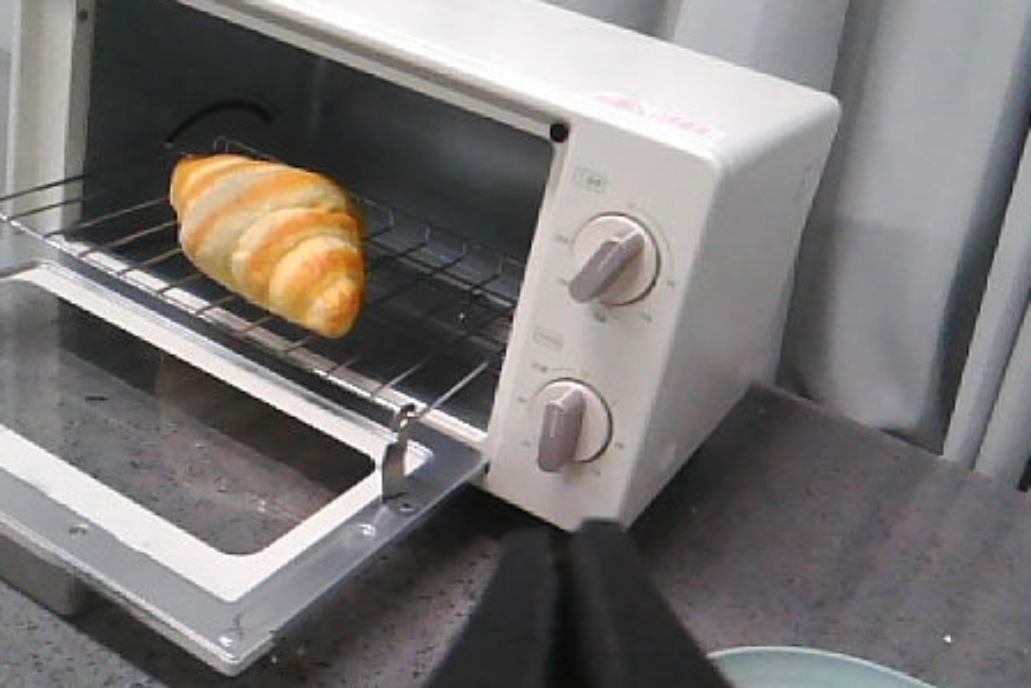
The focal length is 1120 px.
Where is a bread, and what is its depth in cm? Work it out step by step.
Location: (270, 228)
Endpoints: (244, 294), (296, 169)
Span in pixels = √((296 - 244)² + (294 - 169)²) = 135 px
Physical span ≈ 6.4 cm
Depth = focal length · physical span / span in pixels = 1120 · 6.4 / 135 = 53.1 cm
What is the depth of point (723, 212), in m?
0.43
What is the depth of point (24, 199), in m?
0.58
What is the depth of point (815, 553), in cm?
56.8
